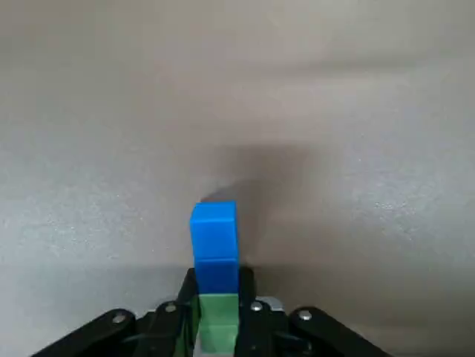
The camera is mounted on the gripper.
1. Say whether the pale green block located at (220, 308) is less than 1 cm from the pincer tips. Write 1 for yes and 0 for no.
0
